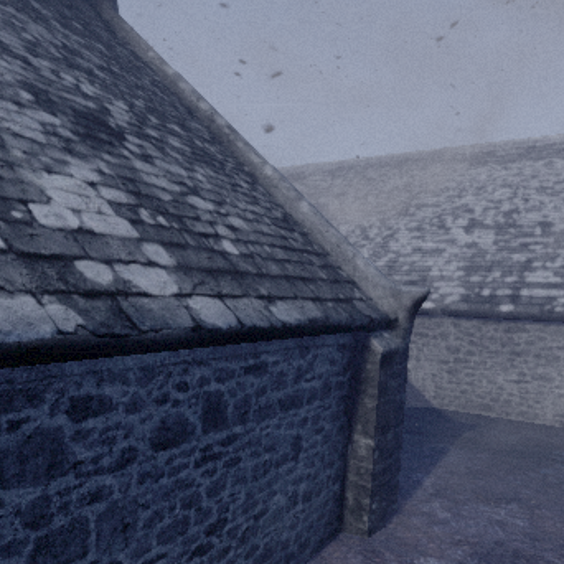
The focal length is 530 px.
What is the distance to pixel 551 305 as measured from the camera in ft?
49.0

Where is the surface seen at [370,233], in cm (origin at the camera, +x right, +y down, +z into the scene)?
(298, -160, 1990)

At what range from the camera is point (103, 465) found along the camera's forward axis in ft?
10.5

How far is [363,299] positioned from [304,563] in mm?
3484

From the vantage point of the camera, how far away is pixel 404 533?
280 inches

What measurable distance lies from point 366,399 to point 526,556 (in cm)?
276

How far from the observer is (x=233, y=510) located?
4.60m

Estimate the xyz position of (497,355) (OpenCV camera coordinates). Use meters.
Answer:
(5.75, 2.12, 15.38)

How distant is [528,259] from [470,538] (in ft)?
36.4

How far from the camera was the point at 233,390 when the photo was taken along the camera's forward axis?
455cm

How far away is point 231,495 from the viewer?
4567 millimetres

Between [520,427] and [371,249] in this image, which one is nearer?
[520,427]

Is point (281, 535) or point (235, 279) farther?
point (281, 535)

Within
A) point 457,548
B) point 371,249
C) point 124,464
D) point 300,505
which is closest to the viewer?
point 124,464

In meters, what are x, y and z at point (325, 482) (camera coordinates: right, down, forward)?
(0.51, 2.48, 6.40)

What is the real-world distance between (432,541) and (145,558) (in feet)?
15.4

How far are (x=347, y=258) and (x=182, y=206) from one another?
10.4ft

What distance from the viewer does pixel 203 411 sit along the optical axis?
13.7ft

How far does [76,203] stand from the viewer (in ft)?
13.1

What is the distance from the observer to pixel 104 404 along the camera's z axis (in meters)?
3.23

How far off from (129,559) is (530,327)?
13.9 meters

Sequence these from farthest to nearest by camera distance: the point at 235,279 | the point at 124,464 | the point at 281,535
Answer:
the point at 281,535, the point at 235,279, the point at 124,464

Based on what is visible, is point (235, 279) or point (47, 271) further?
point (235, 279)
